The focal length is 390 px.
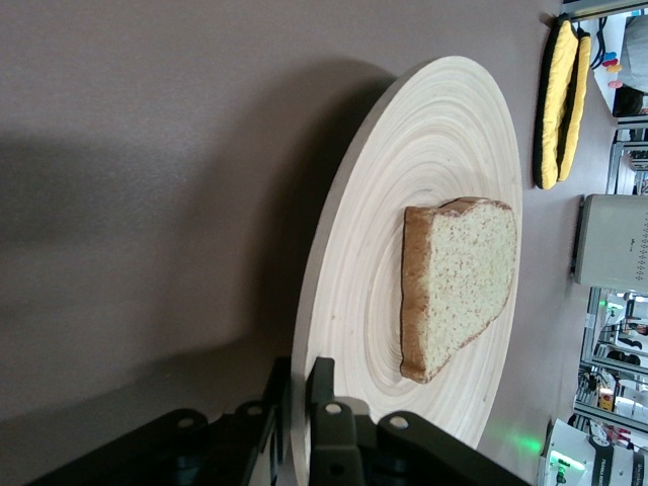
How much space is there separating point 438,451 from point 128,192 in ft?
0.398

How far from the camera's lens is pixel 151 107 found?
5.23 inches

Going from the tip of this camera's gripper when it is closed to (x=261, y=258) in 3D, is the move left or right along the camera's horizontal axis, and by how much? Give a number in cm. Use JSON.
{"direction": "left", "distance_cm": 2.0}

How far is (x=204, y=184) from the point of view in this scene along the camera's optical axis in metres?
0.152

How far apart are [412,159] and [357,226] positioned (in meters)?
0.063

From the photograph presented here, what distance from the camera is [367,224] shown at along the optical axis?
0.198 m

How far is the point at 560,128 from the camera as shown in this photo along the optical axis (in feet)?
2.016

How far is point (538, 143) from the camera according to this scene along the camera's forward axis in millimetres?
548

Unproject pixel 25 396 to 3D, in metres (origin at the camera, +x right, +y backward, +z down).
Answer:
(-0.088, -0.114, 0.044)

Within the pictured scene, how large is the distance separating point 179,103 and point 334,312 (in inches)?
4.24

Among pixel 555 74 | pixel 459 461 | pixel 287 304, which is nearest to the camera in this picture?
pixel 459 461

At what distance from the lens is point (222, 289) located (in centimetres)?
16.4

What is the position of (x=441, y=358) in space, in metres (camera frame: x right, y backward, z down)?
(0.078, -0.266, 0.076)

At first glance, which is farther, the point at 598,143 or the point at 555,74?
the point at 598,143

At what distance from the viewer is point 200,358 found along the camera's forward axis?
0.160 m

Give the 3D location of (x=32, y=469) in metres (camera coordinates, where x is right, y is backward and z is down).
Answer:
(-0.089, -0.118, 0.067)

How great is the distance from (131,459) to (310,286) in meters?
0.073

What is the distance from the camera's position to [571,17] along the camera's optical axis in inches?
22.43

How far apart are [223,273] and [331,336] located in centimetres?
5.8

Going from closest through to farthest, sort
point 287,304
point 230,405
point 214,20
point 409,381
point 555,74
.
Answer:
point 214,20 → point 230,405 → point 287,304 → point 409,381 → point 555,74

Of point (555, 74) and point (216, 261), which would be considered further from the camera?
point (555, 74)

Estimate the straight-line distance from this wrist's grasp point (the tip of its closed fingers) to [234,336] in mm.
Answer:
39

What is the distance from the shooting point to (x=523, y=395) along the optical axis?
0.729 m

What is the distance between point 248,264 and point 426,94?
0.123 m

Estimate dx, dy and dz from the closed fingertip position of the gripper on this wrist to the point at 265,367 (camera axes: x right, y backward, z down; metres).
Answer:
(-0.019, -0.025, -0.004)

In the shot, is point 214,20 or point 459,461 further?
point 214,20

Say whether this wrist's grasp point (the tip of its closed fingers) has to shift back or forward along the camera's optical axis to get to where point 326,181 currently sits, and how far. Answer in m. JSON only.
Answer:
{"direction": "forward", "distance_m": 0.045}
